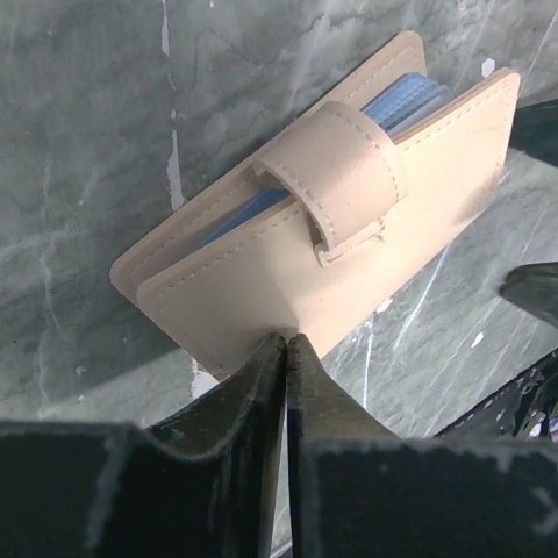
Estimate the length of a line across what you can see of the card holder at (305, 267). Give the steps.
True size ≈ 10.4 cm
Opposite edges: (176, 341), (514, 73)
Apparent size = √((514 − 176)² + (341 − 73)²) = 431 px
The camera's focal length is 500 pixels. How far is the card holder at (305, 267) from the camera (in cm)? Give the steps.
Distance from the camera = focal length × true size ÷ apparent size = 500 × 10.4 ÷ 431 = 12.1 cm
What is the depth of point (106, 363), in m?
0.13
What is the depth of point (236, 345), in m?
0.14
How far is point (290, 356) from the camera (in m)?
0.12
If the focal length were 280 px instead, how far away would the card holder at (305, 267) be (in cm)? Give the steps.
Distance from the camera = focal length × true size ÷ apparent size = 280 × 10.4 ÷ 431 = 6.8 cm
